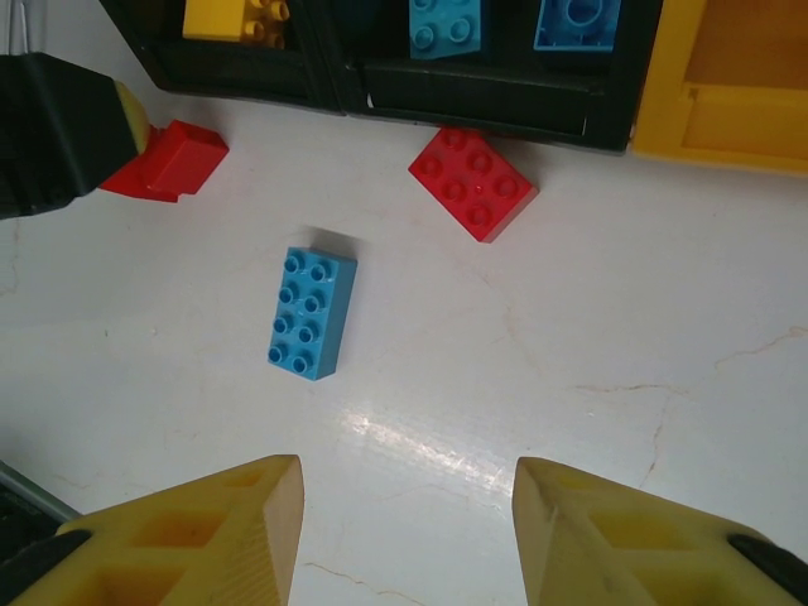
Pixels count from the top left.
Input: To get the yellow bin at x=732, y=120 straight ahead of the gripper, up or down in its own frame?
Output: up
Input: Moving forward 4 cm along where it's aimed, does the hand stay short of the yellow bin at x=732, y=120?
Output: yes
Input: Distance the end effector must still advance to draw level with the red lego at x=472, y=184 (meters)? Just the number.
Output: 0.143
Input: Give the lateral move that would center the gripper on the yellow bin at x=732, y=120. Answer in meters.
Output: right: 0.101
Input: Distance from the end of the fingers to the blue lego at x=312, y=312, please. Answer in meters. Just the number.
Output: 0.160
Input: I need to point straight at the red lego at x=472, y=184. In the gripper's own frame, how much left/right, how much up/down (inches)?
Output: right: 1.1, up: 0.9
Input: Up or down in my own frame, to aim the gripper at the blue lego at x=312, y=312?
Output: down
